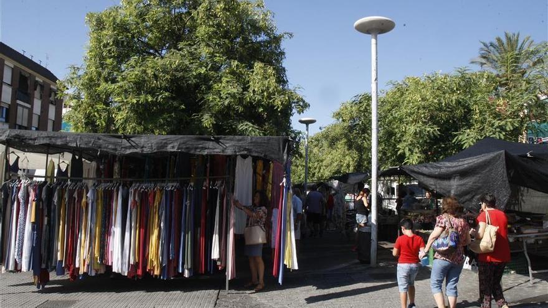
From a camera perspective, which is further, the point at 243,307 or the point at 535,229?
the point at 535,229

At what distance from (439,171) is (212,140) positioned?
4140 millimetres

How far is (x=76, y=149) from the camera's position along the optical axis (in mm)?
7398

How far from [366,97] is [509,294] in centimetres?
870

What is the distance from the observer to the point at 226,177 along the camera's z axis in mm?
6691

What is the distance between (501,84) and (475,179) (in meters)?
8.13

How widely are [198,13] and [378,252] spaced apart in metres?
7.80

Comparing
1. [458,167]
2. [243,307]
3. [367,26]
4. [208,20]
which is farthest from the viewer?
[208,20]

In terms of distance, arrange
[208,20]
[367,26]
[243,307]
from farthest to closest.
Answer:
1. [208,20]
2. [367,26]
3. [243,307]

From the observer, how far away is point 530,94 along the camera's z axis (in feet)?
37.3

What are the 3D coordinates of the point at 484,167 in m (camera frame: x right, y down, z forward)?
(3.50, 0.23, 6.78)

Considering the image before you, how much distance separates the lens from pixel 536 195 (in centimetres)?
1302

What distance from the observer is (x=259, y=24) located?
11453 mm

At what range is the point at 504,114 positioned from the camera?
1136 cm

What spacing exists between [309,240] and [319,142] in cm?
2008

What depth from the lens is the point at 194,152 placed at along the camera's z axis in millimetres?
6277

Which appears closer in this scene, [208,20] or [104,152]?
[104,152]

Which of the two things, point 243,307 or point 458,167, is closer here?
point 243,307

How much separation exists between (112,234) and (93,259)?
1.65ft

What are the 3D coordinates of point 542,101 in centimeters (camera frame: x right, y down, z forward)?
(767, -151, 1167)

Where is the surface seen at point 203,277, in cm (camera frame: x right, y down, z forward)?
(-131, 231, 765)

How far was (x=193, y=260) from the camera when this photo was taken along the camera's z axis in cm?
671

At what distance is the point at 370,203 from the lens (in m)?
12.0
